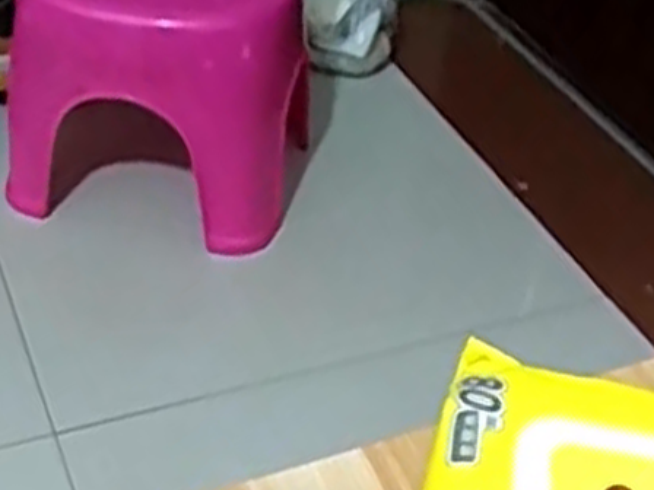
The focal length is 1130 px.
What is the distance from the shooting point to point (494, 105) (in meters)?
1.812

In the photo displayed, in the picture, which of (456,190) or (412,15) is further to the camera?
(412,15)

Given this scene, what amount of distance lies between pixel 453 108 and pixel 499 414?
1512 mm

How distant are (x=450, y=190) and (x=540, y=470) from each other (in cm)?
126.5

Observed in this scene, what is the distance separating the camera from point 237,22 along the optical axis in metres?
1.157

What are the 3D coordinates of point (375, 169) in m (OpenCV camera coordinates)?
(0.063, -0.098, 1.492)

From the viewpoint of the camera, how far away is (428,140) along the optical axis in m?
1.564

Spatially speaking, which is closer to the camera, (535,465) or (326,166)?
(535,465)

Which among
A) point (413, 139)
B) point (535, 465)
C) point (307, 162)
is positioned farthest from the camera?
point (413, 139)

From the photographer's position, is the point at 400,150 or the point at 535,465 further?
the point at 400,150

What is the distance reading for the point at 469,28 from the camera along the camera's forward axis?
5.832ft

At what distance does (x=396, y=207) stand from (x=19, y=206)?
502mm

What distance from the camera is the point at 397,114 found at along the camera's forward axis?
1538mm

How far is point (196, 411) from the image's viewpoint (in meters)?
1.114

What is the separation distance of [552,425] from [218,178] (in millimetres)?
888

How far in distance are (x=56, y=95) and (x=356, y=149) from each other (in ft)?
1.533

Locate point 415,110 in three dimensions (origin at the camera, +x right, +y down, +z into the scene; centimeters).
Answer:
(11.8, -18.3, 156.0)

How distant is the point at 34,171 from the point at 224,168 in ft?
0.723

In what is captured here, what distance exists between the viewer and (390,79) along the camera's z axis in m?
1.545

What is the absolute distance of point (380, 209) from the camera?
58.42 inches

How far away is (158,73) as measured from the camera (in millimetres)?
1151

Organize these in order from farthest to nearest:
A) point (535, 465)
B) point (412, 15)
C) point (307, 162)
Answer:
point (412, 15) > point (307, 162) > point (535, 465)

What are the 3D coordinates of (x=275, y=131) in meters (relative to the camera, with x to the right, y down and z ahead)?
(-0.055, -0.119, 1.197)
